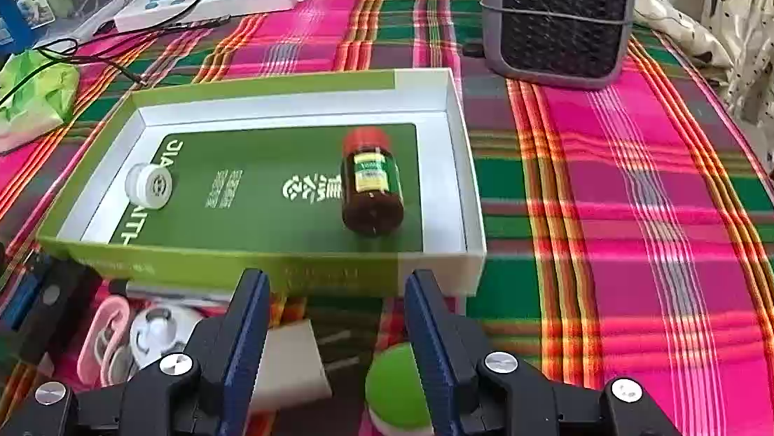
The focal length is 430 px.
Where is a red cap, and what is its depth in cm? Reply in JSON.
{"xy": [368, 141], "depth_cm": 23.2}
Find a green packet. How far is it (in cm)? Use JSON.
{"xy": [32, 99], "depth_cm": 33.3}
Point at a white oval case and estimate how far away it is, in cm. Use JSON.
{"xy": [158, 331], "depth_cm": 16.8}
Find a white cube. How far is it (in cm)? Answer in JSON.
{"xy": [291, 366], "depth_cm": 15.9}
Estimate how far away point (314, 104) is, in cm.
29.7
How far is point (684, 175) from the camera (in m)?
0.219
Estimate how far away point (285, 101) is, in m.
0.297
